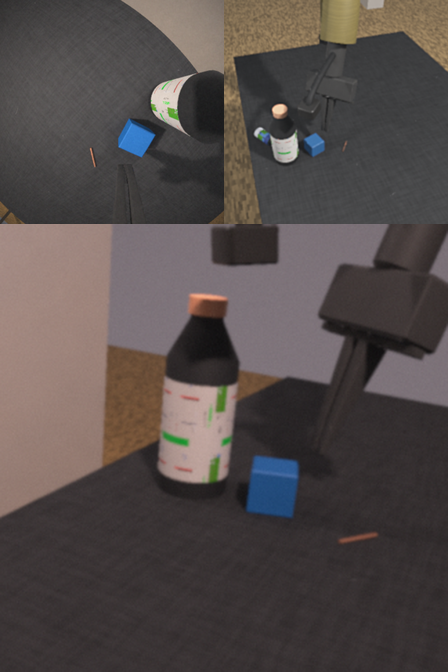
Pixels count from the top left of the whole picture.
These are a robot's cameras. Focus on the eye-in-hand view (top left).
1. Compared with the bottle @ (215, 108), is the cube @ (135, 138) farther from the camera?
yep
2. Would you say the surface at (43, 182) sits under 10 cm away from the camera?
nope
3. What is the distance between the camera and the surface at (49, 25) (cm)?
about 17.0 cm
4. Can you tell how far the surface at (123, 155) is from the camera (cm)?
about 19.4 cm
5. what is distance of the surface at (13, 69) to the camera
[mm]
about 182 mm
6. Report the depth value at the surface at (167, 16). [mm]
about 463 mm
